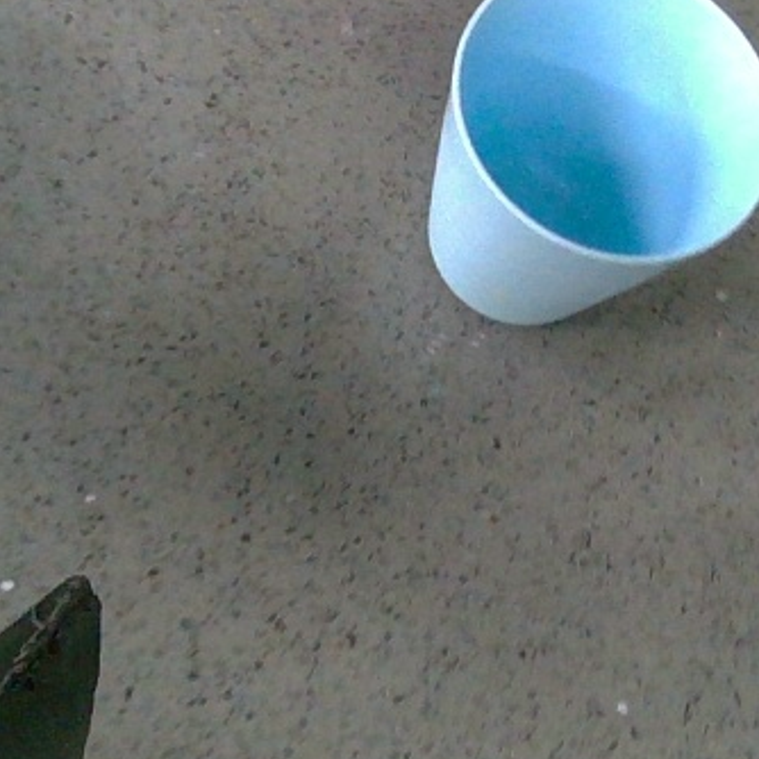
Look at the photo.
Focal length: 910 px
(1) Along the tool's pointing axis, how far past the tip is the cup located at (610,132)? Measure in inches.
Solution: 7.2
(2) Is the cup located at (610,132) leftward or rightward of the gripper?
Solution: right
